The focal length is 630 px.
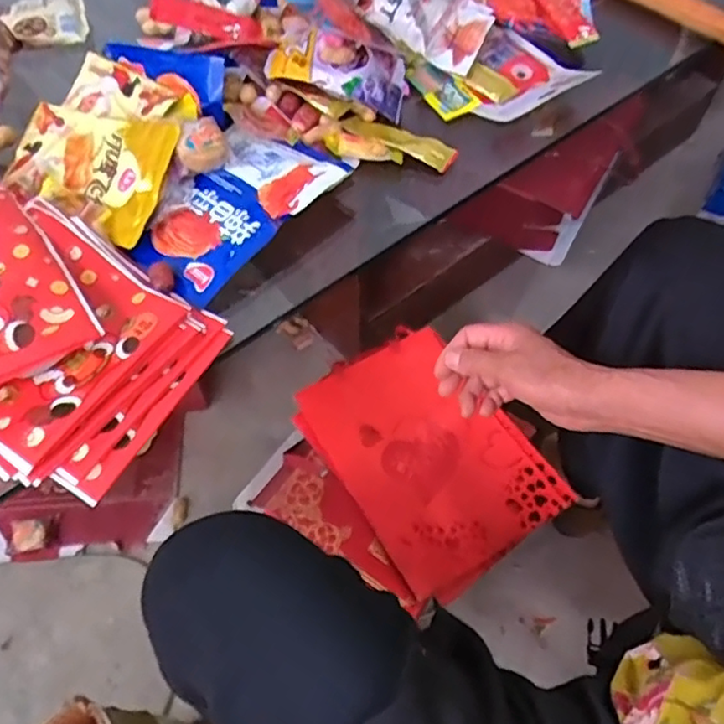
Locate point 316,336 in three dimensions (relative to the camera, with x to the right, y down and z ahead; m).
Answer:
(-0.074, -0.041, 1.023)

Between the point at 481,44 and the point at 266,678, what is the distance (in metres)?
0.565

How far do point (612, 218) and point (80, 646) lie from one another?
101.4cm

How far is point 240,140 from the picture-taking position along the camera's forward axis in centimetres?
54.5

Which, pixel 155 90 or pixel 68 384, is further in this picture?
pixel 155 90

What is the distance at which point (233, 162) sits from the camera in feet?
1.697

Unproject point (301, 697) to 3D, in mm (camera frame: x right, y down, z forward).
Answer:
(-32, 175, 328)

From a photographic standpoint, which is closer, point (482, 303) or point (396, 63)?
point (396, 63)

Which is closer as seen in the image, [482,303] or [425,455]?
[425,455]

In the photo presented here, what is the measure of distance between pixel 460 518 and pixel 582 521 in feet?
0.940

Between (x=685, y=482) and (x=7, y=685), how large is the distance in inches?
31.39

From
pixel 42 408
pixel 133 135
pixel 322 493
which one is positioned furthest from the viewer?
pixel 322 493

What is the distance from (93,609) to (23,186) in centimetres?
55.3

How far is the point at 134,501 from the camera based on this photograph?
895mm

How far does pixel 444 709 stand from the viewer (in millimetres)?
340

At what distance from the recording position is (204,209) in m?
0.498

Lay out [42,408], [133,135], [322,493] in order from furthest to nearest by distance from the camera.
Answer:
1. [322,493]
2. [133,135]
3. [42,408]

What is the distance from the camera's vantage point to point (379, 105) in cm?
57.0

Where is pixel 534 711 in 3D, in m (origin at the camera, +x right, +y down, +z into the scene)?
(0.107, 0.217, 0.390)

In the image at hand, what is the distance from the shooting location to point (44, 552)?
82.8 cm

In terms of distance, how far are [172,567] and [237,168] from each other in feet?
1.044

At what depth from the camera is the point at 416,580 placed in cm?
61.7

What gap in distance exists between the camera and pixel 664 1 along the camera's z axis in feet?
2.114
